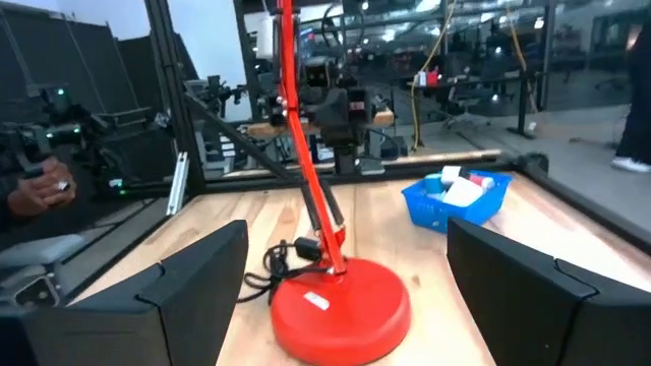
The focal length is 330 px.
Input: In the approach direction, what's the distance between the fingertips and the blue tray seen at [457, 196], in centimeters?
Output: Approximately 35cm.
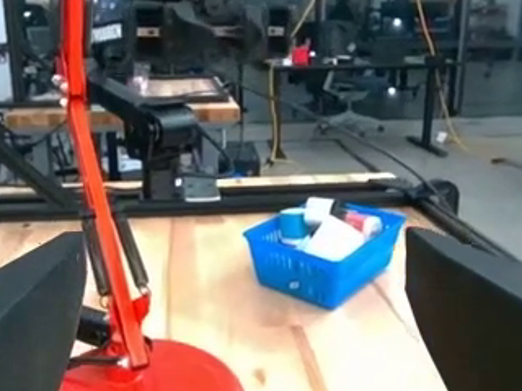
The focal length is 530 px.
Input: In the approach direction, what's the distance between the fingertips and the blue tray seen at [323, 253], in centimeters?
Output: Approximately 35cm.
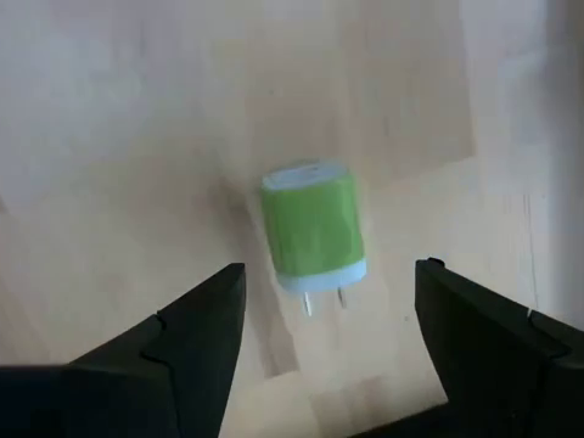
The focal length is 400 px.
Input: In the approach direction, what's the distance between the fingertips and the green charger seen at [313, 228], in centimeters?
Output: Approximately 2cm.
